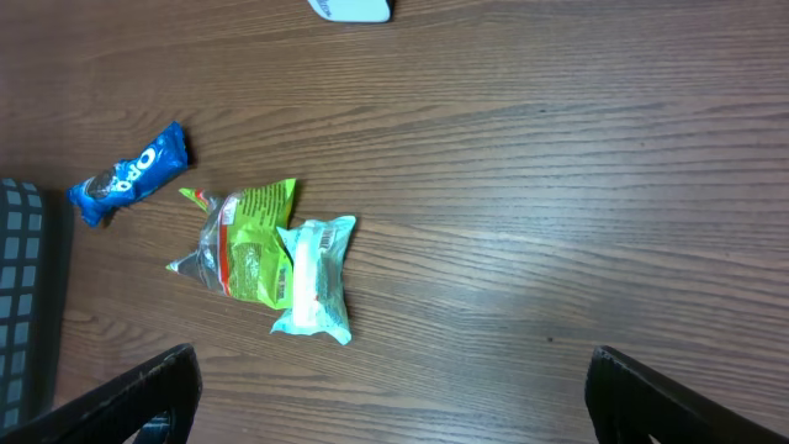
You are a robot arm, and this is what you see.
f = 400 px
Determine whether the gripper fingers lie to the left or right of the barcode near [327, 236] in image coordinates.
right
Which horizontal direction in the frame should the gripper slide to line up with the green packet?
left
